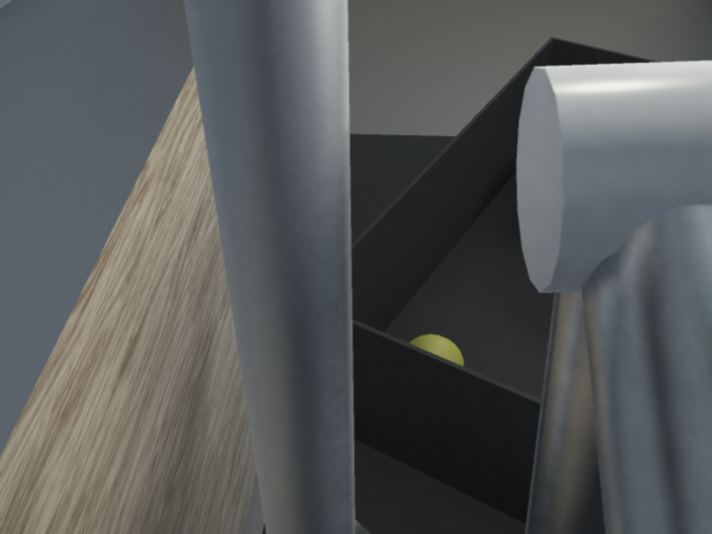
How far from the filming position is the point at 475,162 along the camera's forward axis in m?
1.021

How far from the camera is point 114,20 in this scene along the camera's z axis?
10.385 ft

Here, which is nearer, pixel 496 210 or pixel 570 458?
pixel 570 458

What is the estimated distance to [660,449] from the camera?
29.2 cm

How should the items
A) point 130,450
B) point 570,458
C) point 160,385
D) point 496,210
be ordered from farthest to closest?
point 496,210 → point 160,385 → point 130,450 → point 570,458

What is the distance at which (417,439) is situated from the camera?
30.65 inches

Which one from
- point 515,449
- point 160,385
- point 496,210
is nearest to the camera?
point 515,449

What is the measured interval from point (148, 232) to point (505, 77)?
2.023 m

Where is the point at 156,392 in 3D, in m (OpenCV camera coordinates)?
(-0.241, 0.151, 0.994)

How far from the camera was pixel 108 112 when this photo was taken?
265.2 centimetres

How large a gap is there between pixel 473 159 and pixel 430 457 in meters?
0.392

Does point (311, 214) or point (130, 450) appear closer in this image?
point (311, 214)

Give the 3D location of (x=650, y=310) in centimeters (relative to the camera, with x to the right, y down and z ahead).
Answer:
(11.0, 1.6, 30.9)

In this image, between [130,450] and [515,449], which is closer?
[515,449]

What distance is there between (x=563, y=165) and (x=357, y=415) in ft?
1.757

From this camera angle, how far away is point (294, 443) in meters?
0.424

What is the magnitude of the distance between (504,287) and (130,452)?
0.474 meters

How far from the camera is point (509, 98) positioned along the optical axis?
3.440 feet

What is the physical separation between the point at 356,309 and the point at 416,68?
2086mm

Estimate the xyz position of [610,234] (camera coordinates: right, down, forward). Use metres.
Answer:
(0.099, -0.013, 0.323)

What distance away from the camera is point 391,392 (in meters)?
0.758

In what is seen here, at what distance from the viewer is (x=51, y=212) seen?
2.262m

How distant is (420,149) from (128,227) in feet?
1.647
